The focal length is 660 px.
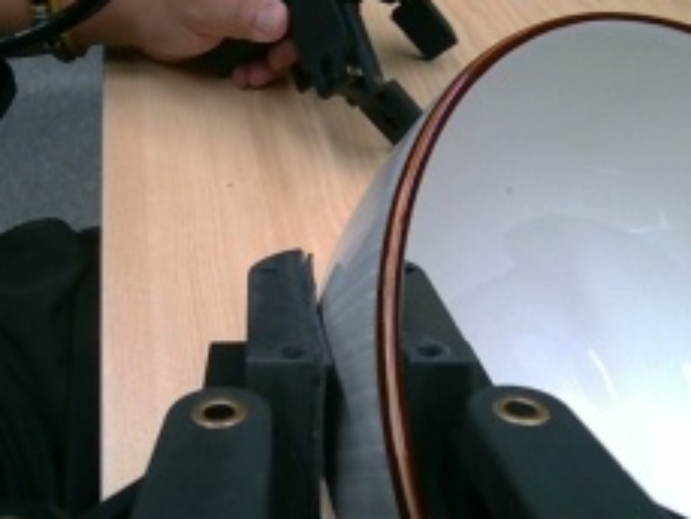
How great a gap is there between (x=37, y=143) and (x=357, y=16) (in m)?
1.174

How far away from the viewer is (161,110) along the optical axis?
1.241 ft

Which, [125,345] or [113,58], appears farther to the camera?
[113,58]

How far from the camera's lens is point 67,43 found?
1.235 feet

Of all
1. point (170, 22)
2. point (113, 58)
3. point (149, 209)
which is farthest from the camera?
point (113, 58)

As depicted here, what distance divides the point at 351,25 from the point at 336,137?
0.218 ft

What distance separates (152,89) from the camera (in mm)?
393

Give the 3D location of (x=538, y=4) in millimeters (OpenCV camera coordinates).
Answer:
(136, -182, 481)

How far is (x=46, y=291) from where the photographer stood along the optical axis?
0.332 metres

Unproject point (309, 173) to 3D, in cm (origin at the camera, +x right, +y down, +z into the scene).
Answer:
(-2.0, -4.6, 35.0)

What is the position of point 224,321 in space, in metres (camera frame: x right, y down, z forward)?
(-0.053, 0.027, 0.282)

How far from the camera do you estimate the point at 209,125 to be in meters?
0.372

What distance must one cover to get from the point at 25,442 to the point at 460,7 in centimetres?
39.3

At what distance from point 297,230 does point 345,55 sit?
87mm

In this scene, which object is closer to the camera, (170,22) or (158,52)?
(170,22)

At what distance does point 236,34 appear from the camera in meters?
0.341

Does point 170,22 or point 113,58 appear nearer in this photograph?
point 170,22

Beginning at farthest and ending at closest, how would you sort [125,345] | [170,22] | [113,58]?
[113,58] > [170,22] > [125,345]

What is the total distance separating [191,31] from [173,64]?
0.202 feet

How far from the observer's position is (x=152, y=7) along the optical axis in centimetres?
35.6

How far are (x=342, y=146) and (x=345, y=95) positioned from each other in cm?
4.4

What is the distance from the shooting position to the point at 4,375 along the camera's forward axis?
297mm

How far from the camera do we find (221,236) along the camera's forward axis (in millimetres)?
315
